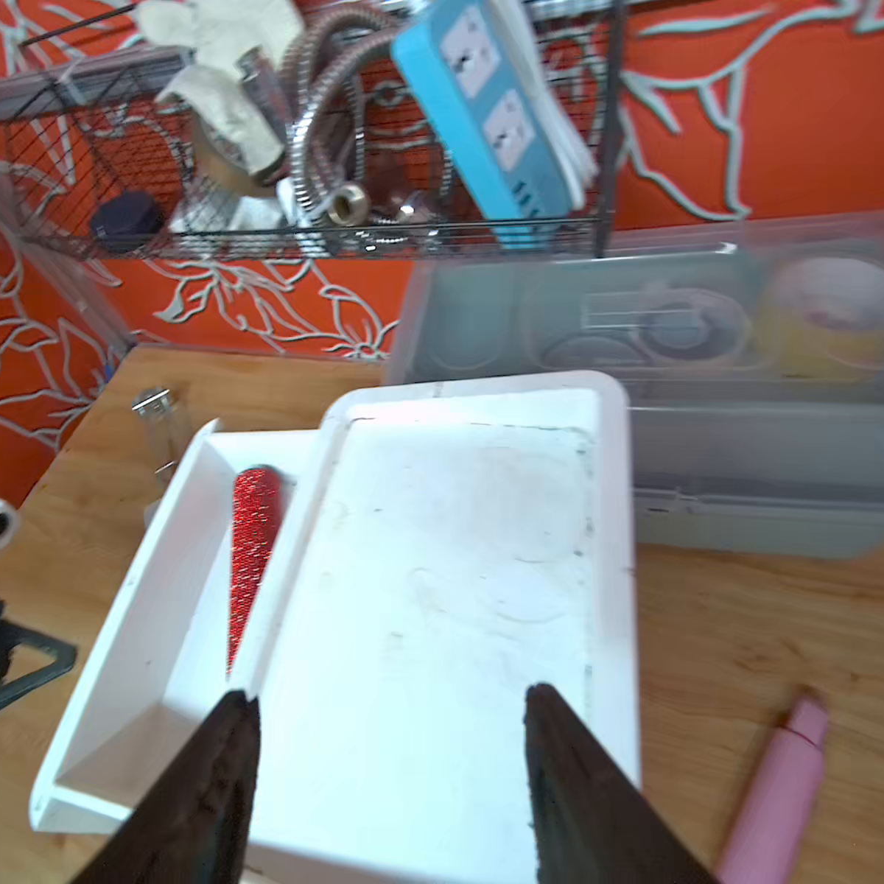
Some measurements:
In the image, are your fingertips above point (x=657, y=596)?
No
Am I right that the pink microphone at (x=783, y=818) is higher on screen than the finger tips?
No
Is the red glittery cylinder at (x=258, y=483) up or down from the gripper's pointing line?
Down
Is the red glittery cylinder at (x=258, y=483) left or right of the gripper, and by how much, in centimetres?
Left by 11.5 centimetres
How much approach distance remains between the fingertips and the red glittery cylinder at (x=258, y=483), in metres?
0.289 metres
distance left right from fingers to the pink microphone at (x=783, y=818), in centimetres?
Right by 27.8 centimetres
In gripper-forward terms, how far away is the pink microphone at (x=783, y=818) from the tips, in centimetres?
14.1 centimetres
